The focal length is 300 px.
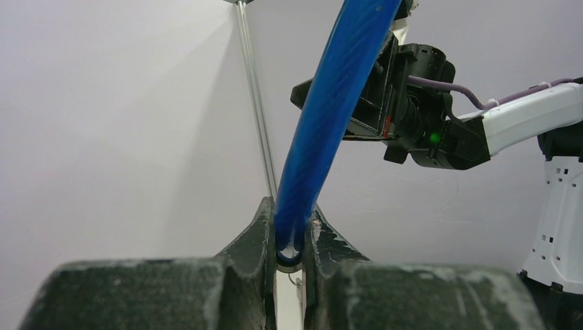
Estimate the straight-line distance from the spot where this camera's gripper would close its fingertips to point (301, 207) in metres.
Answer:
0.049

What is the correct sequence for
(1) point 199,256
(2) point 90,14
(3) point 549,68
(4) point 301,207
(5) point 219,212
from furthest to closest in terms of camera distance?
(5) point 219,212, (1) point 199,256, (2) point 90,14, (3) point 549,68, (4) point 301,207

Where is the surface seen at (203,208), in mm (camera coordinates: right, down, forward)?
(-271, 125, 872)

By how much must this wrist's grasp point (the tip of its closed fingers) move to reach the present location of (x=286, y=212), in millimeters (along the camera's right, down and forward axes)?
(-1, -3, -46)

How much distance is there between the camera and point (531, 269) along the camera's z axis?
0.458 meters

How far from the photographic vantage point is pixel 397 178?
2.794 ft

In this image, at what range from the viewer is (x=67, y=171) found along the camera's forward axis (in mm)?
608

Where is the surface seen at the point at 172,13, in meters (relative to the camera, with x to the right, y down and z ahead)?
(-0.352, -0.433, 0.836)

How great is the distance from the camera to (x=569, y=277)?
16.49 inches

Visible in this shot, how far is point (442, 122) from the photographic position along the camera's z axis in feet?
1.140

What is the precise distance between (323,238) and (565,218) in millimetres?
512

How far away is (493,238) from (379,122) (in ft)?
2.238

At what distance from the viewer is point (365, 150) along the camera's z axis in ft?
2.922

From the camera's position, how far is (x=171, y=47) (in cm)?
82.7

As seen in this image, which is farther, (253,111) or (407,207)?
(253,111)

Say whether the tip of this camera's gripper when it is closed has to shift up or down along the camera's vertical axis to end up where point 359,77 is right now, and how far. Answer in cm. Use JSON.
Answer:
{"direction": "up", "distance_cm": 4.3}

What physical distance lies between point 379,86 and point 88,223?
664 mm

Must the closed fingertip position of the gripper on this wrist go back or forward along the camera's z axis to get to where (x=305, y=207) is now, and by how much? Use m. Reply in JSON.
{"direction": "back", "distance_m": 0.049}

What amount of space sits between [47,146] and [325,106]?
708 mm

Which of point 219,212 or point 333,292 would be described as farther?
point 219,212

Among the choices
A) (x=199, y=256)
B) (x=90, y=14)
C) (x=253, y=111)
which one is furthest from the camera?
(x=253, y=111)

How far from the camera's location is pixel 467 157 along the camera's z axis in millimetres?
352

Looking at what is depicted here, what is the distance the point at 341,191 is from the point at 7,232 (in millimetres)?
791

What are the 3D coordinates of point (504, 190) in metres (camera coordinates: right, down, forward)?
(0.507, 0.060, 0.715)

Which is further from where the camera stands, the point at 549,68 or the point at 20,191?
the point at 549,68

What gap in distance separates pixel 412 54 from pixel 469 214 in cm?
64.0

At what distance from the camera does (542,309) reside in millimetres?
430
